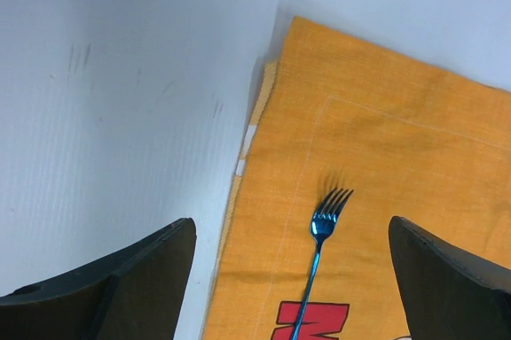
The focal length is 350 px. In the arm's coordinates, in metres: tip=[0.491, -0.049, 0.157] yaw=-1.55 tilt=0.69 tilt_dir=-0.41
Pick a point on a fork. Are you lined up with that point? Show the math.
Fork: at (315, 271)
Where the gripper would land if lowered vertically: (238, 168)
Error right in the image ~ 0.065 m
Error up in the image ~ -0.101 m
Image right, in the arm's axes = (cos(yaw), sin(yaw)) = (cos(-1.55), sin(-1.55)) = (0.021, -1.000)
Image up, in the arm's axes = (-sin(yaw), cos(yaw)) = (1.000, 0.021)
Move = error right * image right + error up * image up = 0.065 * (0.021, -1.000) + (-0.101) * (1.000, 0.021) = (-0.100, -0.067) m
Goal = tip + move = (0.491, -0.049) + (-0.100, -0.067) = (0.391, -0.116) m
Length of the move = sqrt((-0.100)**2 + (-0.067)**2) = 0.120 m
Lined up (within 0.02 m)? 0.120 >= 0.02, so no
